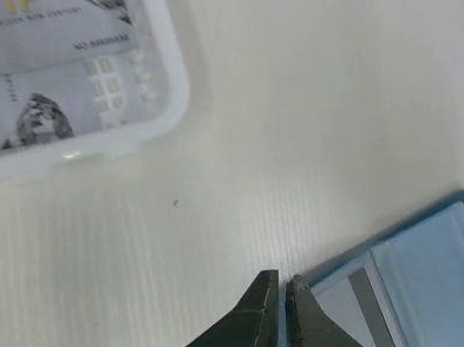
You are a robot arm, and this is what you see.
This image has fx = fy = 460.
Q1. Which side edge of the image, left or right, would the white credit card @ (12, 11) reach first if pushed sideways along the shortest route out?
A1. left

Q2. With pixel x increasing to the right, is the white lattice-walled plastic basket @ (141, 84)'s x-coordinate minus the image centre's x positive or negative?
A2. negative

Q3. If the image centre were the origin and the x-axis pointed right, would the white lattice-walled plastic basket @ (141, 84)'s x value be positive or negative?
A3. negative

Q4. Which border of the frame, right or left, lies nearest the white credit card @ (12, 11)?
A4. left

